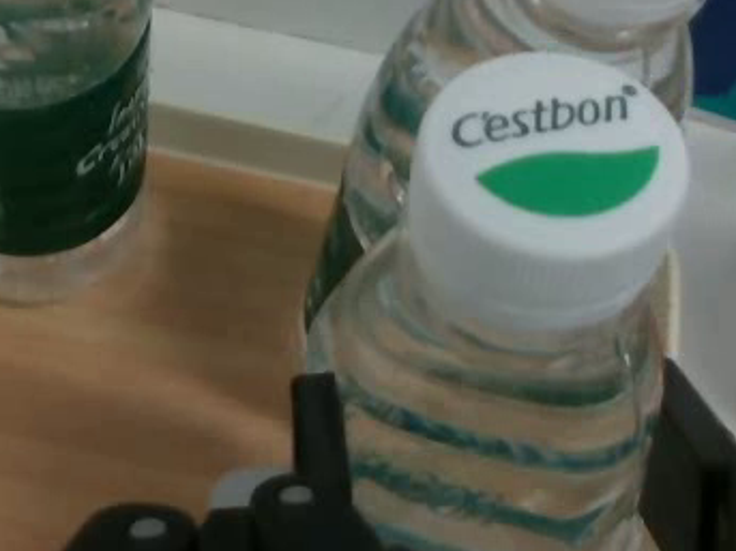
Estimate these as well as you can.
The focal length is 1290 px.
Depth-wise, which is further back, pixel (170, 28) or pixel (7, 179)? Answer: pixel (170, 28)
Let me know the depth of pixel (108, 457). Answer: 31.8 centimetres
From where the camera stands, is pixel (292, 114) or pixel (269, 537) closer? Answer: pixel (269, 537)
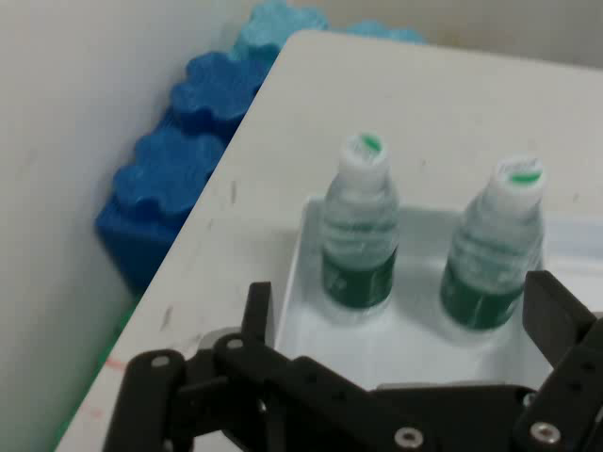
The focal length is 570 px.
Depth-wise, which is further back, the box at (298, 272) or pixel (44, 374)? Answer: pixel (44, 374)
Let me know the depth of pixel (431, 262). Answer: 51.0 centimetres
From where the camera stands, is pixel (153, 24) or pixel (384, 159) closer? Answer: pixel (384, 159)
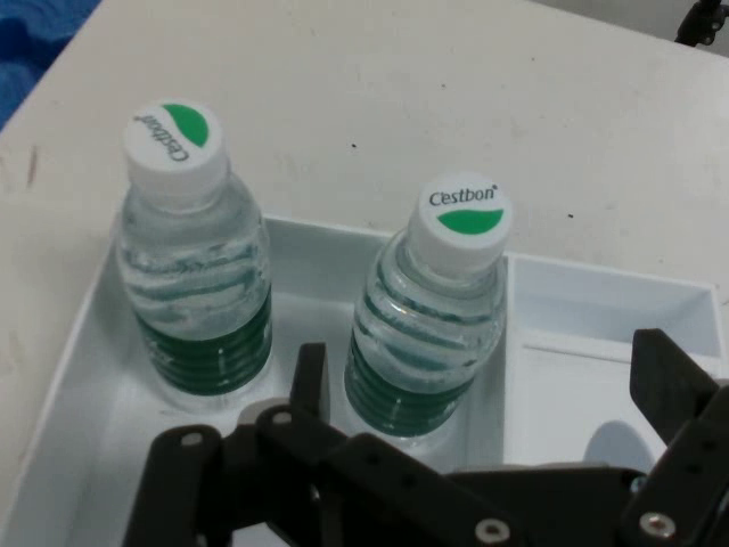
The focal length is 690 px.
Depth-wise, which is further back, the box wall at (63, 369) or pixel (330, 82)? Answer: pixel (330, 82)
Let me know the depth of pixel (672, 222). Answer: 45.9 centimetres
From where the camera stands, is pixel (477, 256) or pixel (635, 166) closer? Answer: pixel (477, 256)
